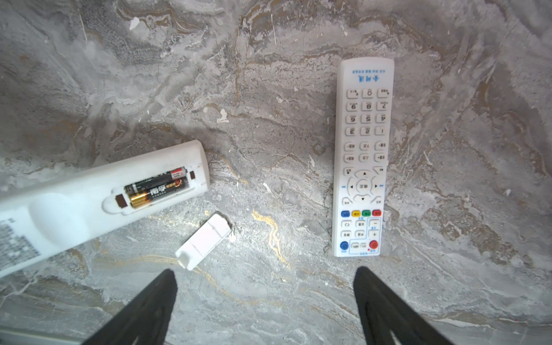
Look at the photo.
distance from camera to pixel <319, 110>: 20.0 centimetres
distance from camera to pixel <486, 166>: 21.0 centimetres
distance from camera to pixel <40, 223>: 12.6 centimetres
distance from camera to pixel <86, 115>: 19.7 centimetres
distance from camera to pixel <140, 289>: 22.0 centimetres
